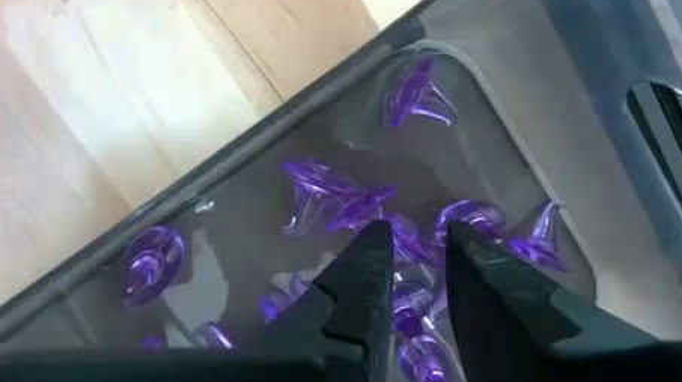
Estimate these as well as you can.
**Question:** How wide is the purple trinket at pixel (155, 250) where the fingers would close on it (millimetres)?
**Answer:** 14 millimetres

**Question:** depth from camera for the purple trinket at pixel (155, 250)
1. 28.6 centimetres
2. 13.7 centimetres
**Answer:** 2. 13.7 centimetres

